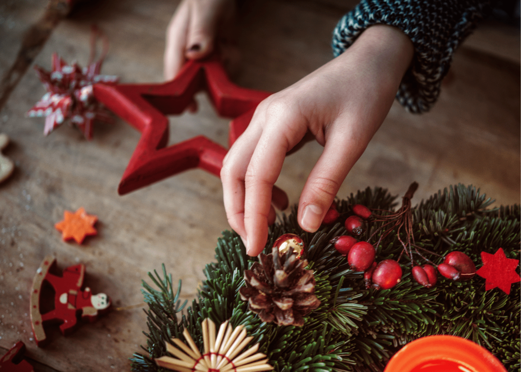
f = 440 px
How far is the straw star ornament located at <216, 351> located from the spot at <503, 227>? (Unit: cm) A rough figure will do. Answer: 21 centimetres
How far is the red and white star ornament located at <72, 96> located from the orange star ornament located at <77, 225>? (Unit: cm) A rough figure will do. Answer: 13 centimetres
How far is the pine cone located at <280, 288> located from the spot at <456, 201>? (Unit: cm) A rough figure will do. Answer: 16 centimetres
How far is the spot at <326, 301> located from the spot at <31, 264>? (Unit: cm) A rough figure will do. Answer: 26 centimetres
How far is the pine cone from where the picture was taken? (Unit: cm) A rough figure will do. Answer: 25 centimetres
From this vantage point, how far off is the red and white star ornament located at <72, 96>? (Unit: cm) A rough figure will do. Answer: 44 centimetres
